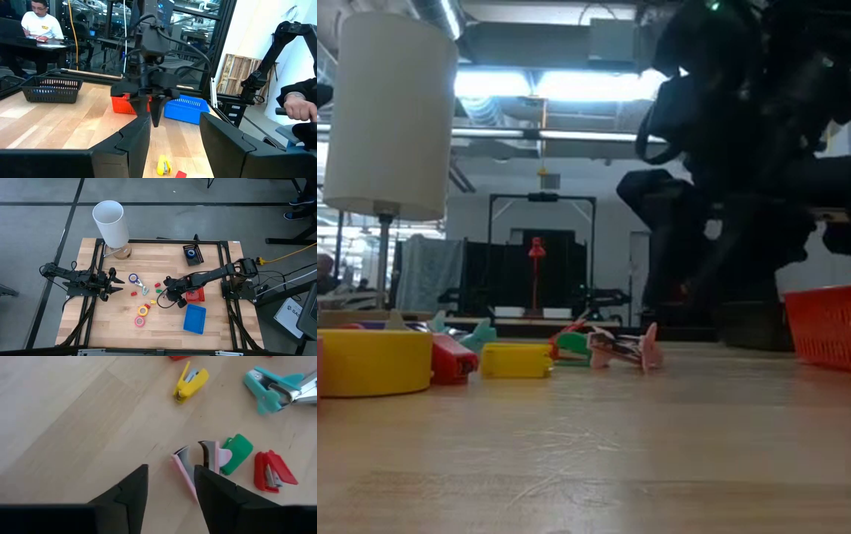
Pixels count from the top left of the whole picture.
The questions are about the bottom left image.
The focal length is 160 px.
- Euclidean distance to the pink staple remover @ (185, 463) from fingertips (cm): 3.9
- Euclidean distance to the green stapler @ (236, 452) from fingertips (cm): 7.0
